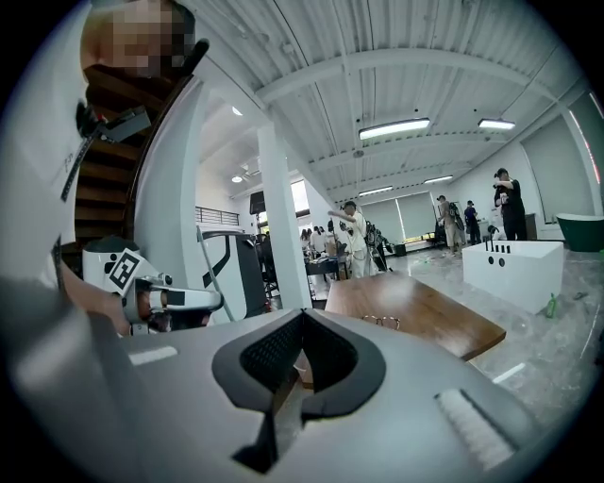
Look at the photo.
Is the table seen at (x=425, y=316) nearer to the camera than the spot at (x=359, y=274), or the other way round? the table seen at (x=425, y=316)
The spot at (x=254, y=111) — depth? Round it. 122 centimetres
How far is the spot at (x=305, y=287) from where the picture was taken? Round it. 139 centimetres
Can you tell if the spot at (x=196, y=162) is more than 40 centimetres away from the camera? yes
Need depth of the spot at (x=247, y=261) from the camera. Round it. 132 centimetres
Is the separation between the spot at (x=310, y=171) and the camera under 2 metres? no
